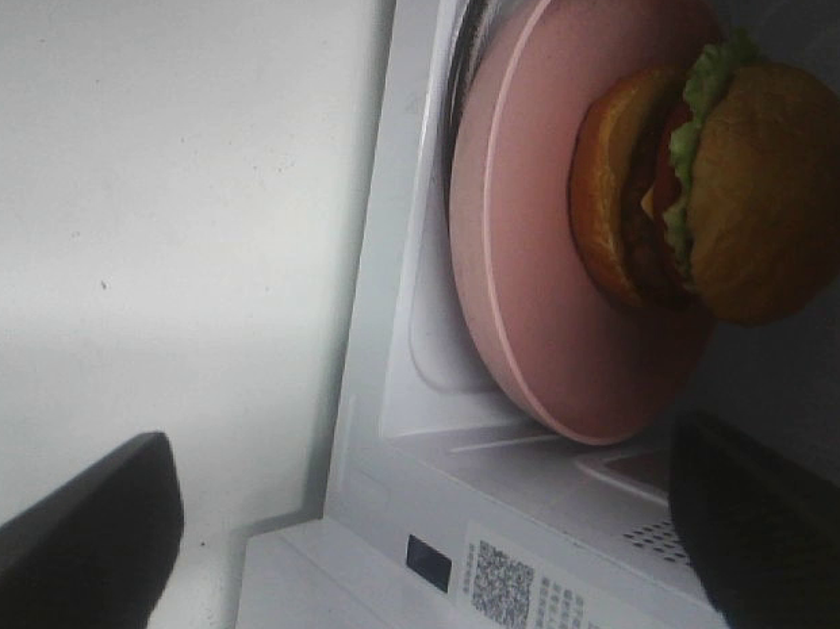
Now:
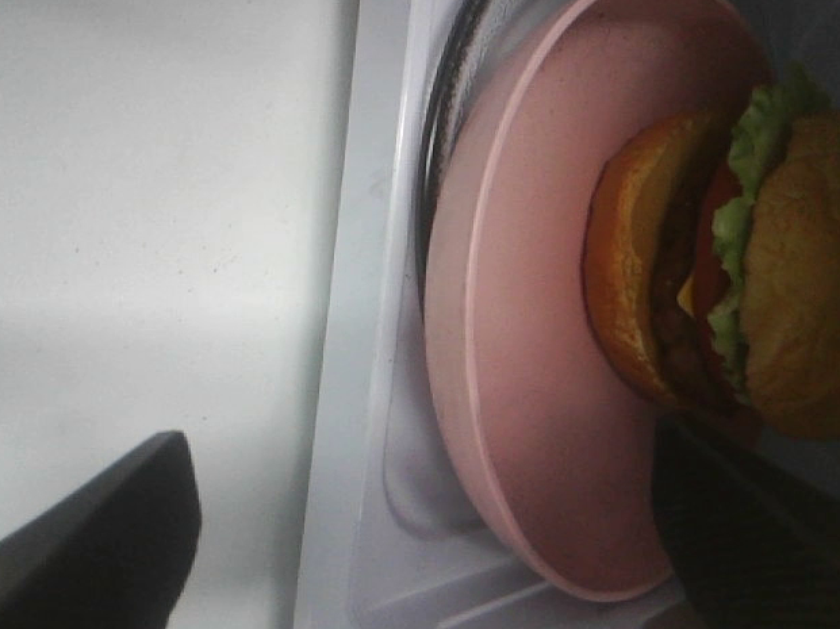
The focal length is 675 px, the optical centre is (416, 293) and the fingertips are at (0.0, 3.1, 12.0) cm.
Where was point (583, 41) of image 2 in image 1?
[575, 2]
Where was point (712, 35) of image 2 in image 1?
[678, 5]
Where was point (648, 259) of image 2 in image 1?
[620, 176]
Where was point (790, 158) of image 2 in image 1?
[730, 96]
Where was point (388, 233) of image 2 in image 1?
[420, 141]
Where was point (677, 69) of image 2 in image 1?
[649, 31]
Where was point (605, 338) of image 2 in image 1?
[584, 245]
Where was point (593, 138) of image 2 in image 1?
[581, 81]
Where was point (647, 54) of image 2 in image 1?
[625, 17]
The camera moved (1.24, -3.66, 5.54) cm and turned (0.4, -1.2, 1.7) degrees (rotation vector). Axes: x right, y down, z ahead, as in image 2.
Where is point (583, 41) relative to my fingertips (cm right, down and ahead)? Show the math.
Same point in image 1: (575, 2)
Lens distortion: small
Without the rotation = (575, 2) rotated by (-0.4, 1.2, -1.7) degrees = (581, 1)
Shift in y = 1 - 41 = -40 px
Pixels from centre = 1 - 293 = -292 px
Depth = (focal length · move down - pixels from centre · move ahead) / shift = (675 · (-3.66) - (-292) · 5.54) / (-40) = (-2470.5 - (-1617.68)) / (-40) = -852.82 / (-40) = 21.3 cm
Right of the camera = (x - centre x) · depth / focal length = (583 - 416) · 21.3 / 675 = 5.3 cm
Down from the camera = (y - centre y) · depth / focal length = (41 - 293) · 21.3 / 675 = -8.0 cm
Offset = (right, down, depth) - fingertips = (5.3, -8.0, 21.3) - (0.0, 3.1, 12.0) = (5.3, -11.1, 9.3) cm
Between the fingers? no
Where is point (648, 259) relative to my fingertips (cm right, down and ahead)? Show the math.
Same point in image 1: (620, 176)
Lens distortion: small
Without the rotation = (620, 176) rotated by (-0.4, 1.2, -1.7) degrees = (632, 174)
Shift in y = 174 - 259 = -85 px
Pixels from centre = 174 - 293 = -119 px
Depth = (focal length · move down - pixels from centre · move ahead) / shift = (675 · (-3.66) - (-119) · 5.54) / (-85) = (-2470.5 - (-659.26)) / (-85) = -1811.24 / (-85) = 21.3 cm
Right of the camera = (x - centre x) · depth / focal length = (648 - 416) · 21.3 / 675 = 7.3 cm
Down from the camera = (y - centre y) · depth / focal length = (259 - 293) · 21.3 / 675 = -1.1 cm
Offset = (right, down, depth) - fingertips = (7.3, -1.1, 21.3) - (0.0, 3.1, 12.0) = (7.3, -4.2, 9.3) cm
Between the fingers? no
